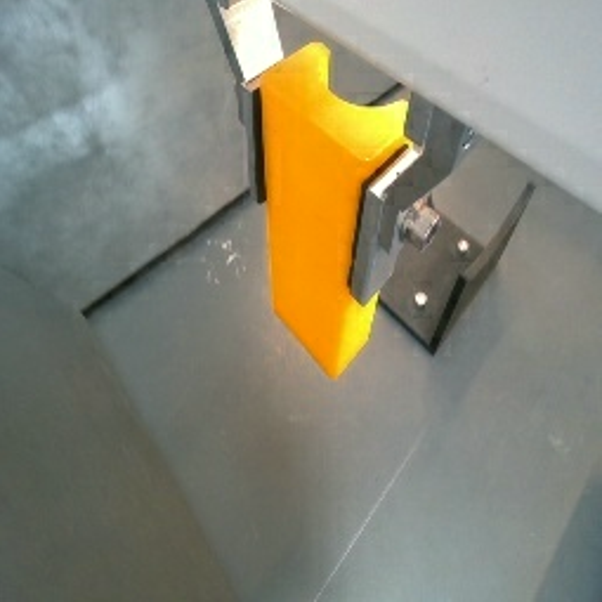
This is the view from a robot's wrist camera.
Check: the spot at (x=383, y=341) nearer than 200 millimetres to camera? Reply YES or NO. NO
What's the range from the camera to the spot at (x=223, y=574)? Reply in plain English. The z-distance from the camera to the spot at (x=223, y=574) is 225 millimetres.
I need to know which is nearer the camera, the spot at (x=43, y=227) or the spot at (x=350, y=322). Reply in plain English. Looking at the spot at (x=43, y=227) and the spot at (x=350, y=322), what sits nearer the lens is the spot at (x=350, y=322).
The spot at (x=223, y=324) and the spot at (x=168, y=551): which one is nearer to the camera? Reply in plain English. Of the spot at (x=223, y=324) and the spot at (x=168, y=551), the shallower in depth is the spot at (x=168, y=551).
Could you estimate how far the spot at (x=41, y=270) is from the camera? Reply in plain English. Relative to the camera, the spot at (x=41, y=270) sits at a depth of 298 millimetres.
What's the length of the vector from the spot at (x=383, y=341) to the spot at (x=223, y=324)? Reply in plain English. Measured point to point, the spot at (x=383, y=341) and the spot at (x=223, y=324) are 141 millimetres apart.
